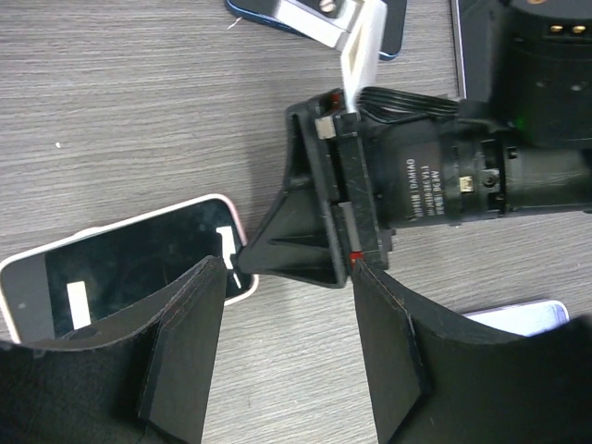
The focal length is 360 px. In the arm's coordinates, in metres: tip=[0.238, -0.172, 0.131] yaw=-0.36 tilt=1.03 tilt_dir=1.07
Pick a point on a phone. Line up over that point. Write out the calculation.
Phone: at (67, 284)
Where the gripper would land: (257, 269)
Offset right in the image ~ -0.115 m
Offset up in the image ~ -0.009 m
Image right, in the arm's axes = (cos(yaw), sin(yaw)) = (cos(-0.36), sin(-0.36)) = (0.936, -0.352)
Image up, in the arm's axes = (-sin(yaw), cos(yaw)) = (0.352, 0.936)
Move = offset right * image right + offset up * image up = -0.115 * (0.936, -0.352) + (-0.009) * (0.352, 0.936) = (-0.111, 0.032) m
New position = tip + move = (0.238, -0.172) + (-0.111, 0.032) = (0.127, -0.140) m
Distance to move = sqrt((-0.111)**2 + 0.032**2) = 0.116 m
Already lined up (within 0.02 m)? 0.116 >= 0.02, so no
